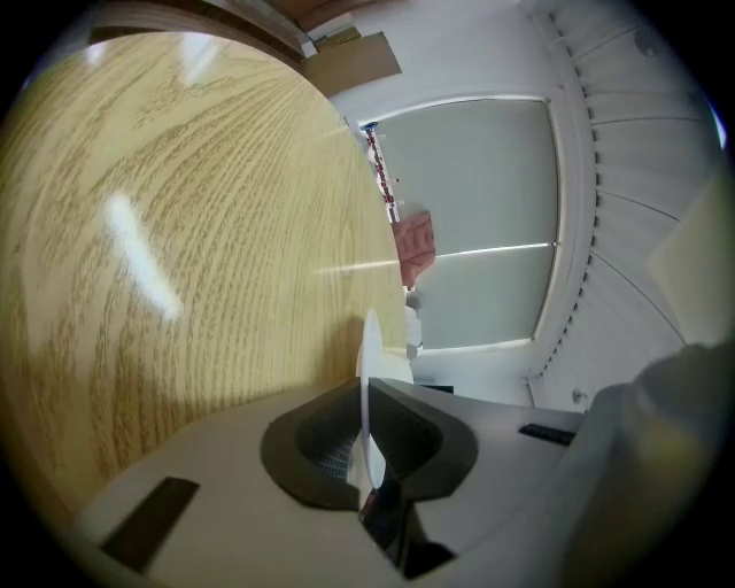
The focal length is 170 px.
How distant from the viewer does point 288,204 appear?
94 millimetres

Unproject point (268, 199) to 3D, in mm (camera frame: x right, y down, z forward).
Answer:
(-51, -51, 80)

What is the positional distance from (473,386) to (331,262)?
12.821 feet

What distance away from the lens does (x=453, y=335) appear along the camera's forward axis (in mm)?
2612

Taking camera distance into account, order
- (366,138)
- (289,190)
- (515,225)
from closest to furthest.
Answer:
(289,190) < (366,138) < (515,225)

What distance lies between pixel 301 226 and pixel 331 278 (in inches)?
1.80

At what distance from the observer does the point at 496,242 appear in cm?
173.1

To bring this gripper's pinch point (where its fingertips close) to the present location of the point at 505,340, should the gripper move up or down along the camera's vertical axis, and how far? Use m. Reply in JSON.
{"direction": "down", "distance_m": 0.720}

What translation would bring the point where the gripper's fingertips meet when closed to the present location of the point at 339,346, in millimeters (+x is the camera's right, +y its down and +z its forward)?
(-28, -11, 28)

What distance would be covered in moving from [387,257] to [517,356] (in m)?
3.552

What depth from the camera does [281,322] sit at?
8.5 centimetres

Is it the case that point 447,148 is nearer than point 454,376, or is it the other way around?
point 447,148

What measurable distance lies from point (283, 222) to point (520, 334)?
3.476m

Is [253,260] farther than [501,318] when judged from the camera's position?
No

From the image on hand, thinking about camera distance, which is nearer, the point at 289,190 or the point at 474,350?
the point at 289,190

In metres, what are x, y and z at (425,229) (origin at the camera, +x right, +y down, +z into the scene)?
(0.684, -0.721, 1.792)

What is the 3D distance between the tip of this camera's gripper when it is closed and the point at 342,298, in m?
0.069

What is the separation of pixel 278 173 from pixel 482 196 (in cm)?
219.6

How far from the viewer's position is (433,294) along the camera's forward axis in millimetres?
2322

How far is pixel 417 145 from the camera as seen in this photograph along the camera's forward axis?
1410 mm

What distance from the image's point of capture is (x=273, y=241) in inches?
3.30

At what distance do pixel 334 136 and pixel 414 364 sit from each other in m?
3.364

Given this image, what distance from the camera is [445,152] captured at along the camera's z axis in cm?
138.2

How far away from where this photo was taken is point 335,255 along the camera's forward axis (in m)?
0.144

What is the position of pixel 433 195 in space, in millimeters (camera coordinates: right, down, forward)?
(757, -1067, 1658)

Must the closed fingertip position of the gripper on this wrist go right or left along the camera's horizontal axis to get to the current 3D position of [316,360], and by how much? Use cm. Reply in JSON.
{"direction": "left", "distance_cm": 3.9}

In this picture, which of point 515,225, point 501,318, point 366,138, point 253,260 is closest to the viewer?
point 253,260
